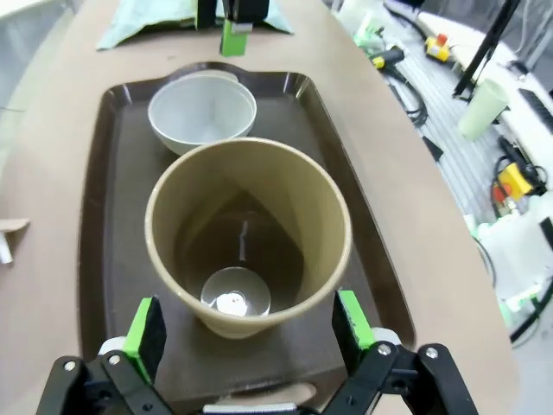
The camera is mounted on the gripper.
Is point (x=46, y=284) more than 50 cm from where the picture was taken? Reply YES or NO.
=> NO
Verify: point (x=215, y=267) has smaller depth from the camera than the tan tumbler located at (x=249, y=233). Reply YES or NO.
=> NO
Find which of point (x=290, y=127) and point (x=450, y=60) lies farther from the camera.
=> Point (x=450, y=60), by depth.
